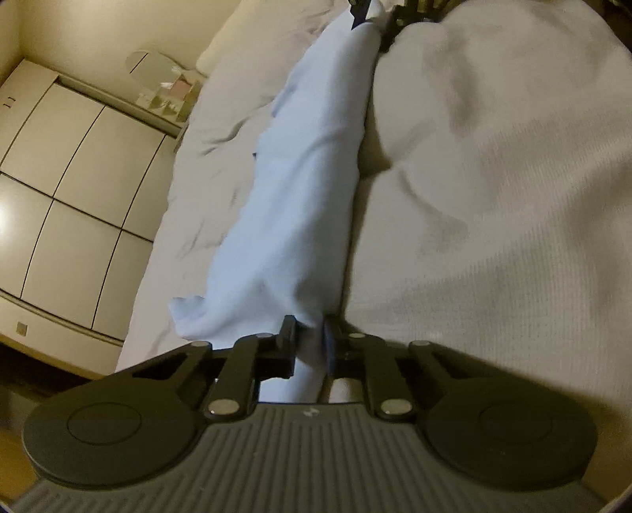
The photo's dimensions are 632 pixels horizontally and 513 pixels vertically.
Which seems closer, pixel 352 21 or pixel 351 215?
pixel 351 215

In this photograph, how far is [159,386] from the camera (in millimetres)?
65

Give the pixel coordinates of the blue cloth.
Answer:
[300,189]

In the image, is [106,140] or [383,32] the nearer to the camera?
[383,32]

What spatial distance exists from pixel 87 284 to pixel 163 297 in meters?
1.60

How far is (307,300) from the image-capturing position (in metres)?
0.16

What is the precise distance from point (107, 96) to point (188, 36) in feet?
3.14

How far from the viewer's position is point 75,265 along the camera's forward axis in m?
1.53

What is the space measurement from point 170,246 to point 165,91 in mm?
1585

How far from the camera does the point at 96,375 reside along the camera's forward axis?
1502 mm

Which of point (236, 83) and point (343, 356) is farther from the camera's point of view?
point (236, 83)

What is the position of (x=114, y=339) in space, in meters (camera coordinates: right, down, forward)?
(-1.313, 0.593, 1.645)

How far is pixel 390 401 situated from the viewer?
63 millimetres

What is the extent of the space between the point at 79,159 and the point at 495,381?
235.4 cm

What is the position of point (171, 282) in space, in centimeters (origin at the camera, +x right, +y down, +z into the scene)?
(-25.3, 5.5, 50.9)

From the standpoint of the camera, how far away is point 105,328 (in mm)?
1617

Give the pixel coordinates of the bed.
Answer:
(221, 130)

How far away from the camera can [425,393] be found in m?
0.07

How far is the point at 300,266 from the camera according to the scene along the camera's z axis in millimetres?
165
